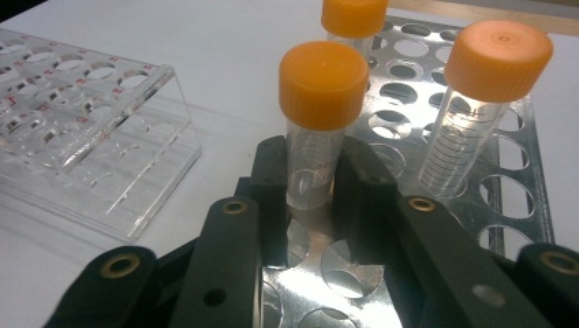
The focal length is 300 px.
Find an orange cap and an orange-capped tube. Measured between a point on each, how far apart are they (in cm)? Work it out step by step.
Orange cap: pixel (501, 52), depth ≈ 6.8 cm
Orange-capped tube: pixel (322, 66), depth ≈ 6.0 cm
Difference in the image plane ≈ 4.3 cm
Depth difference = 6.8 - 6.0 = 0.8 cm
Total distance = sqrt(difference in the image plane^2 + depth difference^2) = sqrt(4.3^2 + 0.8^2) = 4.4 cm
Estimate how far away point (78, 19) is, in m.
0.359
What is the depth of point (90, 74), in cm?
17.2
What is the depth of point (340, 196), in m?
0.088
